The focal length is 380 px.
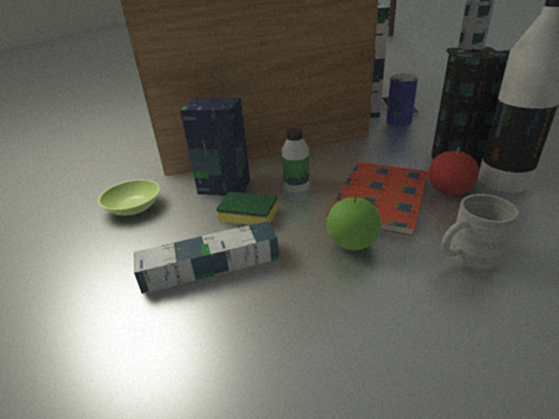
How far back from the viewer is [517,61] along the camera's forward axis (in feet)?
1.932

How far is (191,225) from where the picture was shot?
654 mm

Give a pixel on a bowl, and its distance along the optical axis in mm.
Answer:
(129, 197), 737 mm

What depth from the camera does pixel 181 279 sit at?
527 mm

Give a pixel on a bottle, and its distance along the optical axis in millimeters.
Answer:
[295, 161], 693 millimeters

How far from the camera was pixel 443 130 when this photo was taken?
0.739m

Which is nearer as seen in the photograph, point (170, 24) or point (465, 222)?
point (465, 222)

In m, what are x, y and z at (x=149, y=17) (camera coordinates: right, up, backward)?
(-0.228, 0.337, -0.661)

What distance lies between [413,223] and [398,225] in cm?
2.4

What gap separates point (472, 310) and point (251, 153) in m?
0.554

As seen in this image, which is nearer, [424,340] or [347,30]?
[424,340]

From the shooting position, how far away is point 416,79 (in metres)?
0.914

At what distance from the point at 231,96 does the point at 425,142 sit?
46.4cm

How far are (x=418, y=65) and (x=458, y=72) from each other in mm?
949

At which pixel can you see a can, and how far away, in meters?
(401, 99), 0.933 meters

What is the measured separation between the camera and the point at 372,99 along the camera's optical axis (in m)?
1.018

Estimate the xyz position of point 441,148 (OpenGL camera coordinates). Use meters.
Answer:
(0.324, 0.121, -0.753)

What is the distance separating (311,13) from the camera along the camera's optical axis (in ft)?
2.441

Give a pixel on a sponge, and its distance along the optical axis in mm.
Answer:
[246, 209], 638 mm

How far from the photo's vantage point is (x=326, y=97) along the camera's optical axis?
2.770 ft

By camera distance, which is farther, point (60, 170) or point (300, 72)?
point (60, 170)
